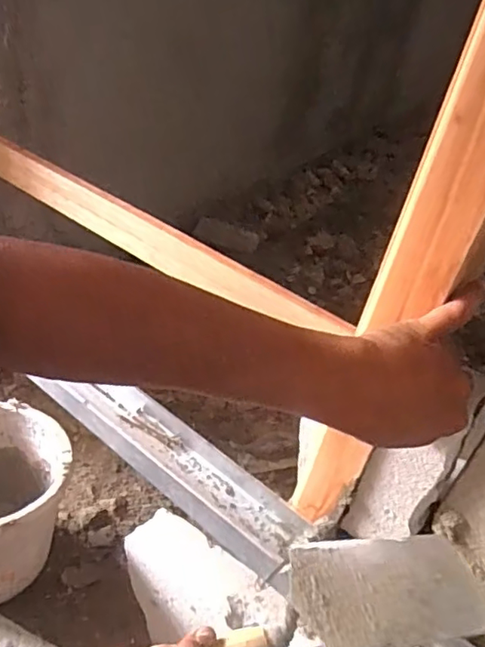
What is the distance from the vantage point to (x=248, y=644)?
0.415m

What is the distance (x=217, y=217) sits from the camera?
1677mm

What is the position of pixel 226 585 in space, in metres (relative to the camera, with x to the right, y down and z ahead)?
(-0.021, 0.302, 0.664)

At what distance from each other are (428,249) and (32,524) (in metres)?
0.560

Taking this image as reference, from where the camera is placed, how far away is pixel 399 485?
0.504m

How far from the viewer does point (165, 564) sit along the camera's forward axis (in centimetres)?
68.8

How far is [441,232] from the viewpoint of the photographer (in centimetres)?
38.3

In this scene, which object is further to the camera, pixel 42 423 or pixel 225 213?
pixel 225 213

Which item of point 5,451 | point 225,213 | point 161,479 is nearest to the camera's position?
point 161,479

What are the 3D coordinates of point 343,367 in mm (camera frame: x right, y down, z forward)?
(58, 25, 345)

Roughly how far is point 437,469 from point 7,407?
2.030 feet

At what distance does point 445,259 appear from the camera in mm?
390

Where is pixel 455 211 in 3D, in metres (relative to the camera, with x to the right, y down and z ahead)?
(0.133, -0.071, 0.370)

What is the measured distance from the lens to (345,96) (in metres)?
1.850

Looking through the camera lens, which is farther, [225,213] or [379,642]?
[225,213]

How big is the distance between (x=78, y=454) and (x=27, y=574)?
0.255 m

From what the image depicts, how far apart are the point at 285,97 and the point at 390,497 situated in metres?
1.583

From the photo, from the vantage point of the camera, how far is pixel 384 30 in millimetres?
1650

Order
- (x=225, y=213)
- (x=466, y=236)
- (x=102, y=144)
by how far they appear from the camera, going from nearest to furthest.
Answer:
1. (x=466, y=236)
2. (x=102, y=144)
3. (x=225, y=213)

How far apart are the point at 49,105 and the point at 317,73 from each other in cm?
86.2

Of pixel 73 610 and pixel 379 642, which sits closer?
pixel 379 642

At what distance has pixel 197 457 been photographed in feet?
2.139

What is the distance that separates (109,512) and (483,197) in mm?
751
